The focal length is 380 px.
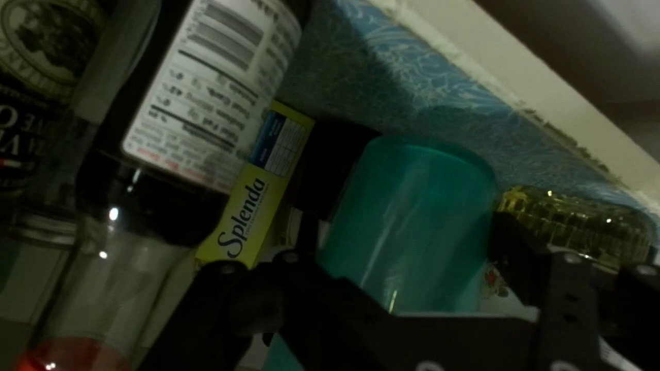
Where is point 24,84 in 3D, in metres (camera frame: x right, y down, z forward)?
(-0.094, -0.031, 0.115)

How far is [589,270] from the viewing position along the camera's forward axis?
0.11 m

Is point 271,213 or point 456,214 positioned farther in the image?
point 271,213

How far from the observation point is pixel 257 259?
355 millimetres

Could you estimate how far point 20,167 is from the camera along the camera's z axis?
0.13 m

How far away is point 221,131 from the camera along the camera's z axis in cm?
11.3

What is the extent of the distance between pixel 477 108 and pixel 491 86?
0.079ft

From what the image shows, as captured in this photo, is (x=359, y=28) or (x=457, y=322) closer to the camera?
(x=457, y=322)

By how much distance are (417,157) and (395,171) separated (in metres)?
0.01

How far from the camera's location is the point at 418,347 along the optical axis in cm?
7.5

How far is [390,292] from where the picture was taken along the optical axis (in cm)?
14.0

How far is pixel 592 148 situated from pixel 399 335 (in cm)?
14.9

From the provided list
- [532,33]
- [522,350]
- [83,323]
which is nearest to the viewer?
[522,350]

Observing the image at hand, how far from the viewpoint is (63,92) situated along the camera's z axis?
131mm

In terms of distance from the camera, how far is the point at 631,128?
1.102ft

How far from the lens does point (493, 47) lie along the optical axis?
0.14 m

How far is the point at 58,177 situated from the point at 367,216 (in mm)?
142

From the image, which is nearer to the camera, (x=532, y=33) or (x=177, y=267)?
(x=177, y=267)

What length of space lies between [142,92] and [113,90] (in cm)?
9.2

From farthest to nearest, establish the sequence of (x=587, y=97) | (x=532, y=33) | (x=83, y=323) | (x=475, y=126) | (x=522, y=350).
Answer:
(x=587, y=97) → (x=532, y=33) → (x=475, y=126) → (x=83, y=323) → (x=522, y=350)

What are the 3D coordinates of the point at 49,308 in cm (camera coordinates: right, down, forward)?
(-8.6, 3.7, 11.5)

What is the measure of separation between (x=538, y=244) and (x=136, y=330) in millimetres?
136

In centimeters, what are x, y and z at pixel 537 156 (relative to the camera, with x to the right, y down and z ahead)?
(10.7, -1.6, 19.9)
